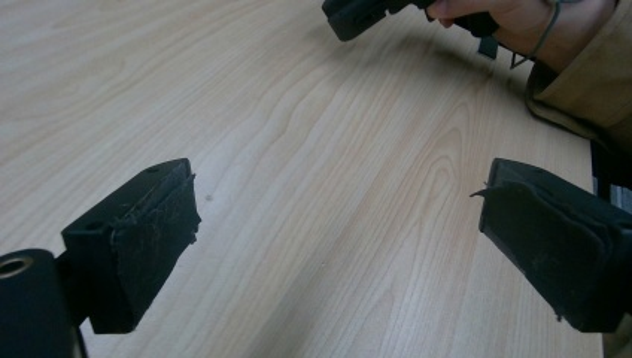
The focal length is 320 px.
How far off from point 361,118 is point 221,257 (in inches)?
5.80

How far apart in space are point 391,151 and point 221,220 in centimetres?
12.9

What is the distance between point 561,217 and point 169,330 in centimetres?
14.8

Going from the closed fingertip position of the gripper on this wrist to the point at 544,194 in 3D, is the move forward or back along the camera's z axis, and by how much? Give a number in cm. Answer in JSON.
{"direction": "back", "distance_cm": 4.2}

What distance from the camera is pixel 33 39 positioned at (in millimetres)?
224

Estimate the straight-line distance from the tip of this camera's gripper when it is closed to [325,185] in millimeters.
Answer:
91

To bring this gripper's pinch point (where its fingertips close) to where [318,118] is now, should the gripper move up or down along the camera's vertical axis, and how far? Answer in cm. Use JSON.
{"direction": "up", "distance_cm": 5.1}

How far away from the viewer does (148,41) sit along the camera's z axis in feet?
0.820

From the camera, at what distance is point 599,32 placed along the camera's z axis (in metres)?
0.245

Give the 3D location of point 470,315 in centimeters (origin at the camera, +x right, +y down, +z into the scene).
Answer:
(8.4, 7.4, 17.3)

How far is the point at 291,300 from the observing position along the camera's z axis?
158 mm

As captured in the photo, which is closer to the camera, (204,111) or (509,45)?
(204,111)

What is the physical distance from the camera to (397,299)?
0.167m

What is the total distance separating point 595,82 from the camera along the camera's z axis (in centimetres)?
26.3

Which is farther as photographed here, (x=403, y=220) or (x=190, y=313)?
(x=403, y=220)

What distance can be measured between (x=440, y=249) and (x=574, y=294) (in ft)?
0.430

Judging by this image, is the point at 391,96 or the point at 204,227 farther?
the point at 391,96

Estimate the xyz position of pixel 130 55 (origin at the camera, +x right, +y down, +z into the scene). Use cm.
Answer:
(-13.6, -9.0, 23.6)

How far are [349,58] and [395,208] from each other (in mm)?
158

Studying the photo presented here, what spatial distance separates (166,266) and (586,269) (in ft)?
0.292

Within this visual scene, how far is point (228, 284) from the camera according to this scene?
0.512 ft

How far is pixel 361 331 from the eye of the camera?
156mm

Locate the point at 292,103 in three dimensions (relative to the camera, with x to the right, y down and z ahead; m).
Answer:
(-0.016, -0.056, 0.243)

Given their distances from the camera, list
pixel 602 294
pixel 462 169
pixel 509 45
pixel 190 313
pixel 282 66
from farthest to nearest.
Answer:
pixel 509 45, pixel 282 66, pixel 462 169, pixel 190 313, pixel 602 294

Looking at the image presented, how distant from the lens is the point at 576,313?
0.064 meters

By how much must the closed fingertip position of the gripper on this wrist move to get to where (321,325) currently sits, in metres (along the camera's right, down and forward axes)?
(-0.007, 0.064, 0.042)

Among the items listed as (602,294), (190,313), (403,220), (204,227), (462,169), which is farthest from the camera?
(462,169)
